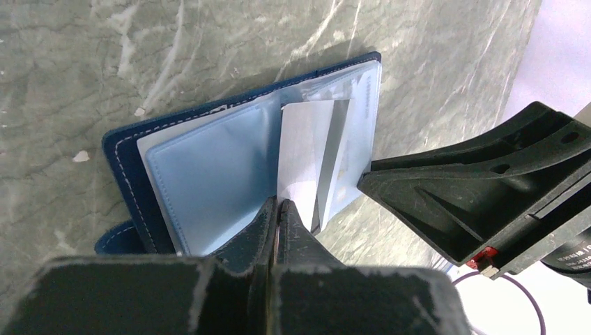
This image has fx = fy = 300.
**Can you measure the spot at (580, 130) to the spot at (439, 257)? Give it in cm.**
Roughly 43.0 centimeters in a straight line.

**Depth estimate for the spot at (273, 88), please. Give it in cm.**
The spot at (273, 88) sits about 13.9 centimeters away.

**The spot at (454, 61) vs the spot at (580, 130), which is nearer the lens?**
The spot at (580, 130) is closer.

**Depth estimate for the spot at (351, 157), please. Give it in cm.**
I'd estimate 18.6 centimeters.

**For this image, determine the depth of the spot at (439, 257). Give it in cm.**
It's 52.6 centimeters away.

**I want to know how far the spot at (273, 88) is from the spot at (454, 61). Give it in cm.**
I'd say 21.4 centimeters.

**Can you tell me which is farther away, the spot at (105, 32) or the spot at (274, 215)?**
The spot at (274, 215) sits farther back.

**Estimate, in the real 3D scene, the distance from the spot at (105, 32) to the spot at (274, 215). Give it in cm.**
About 8.3 centimeters.

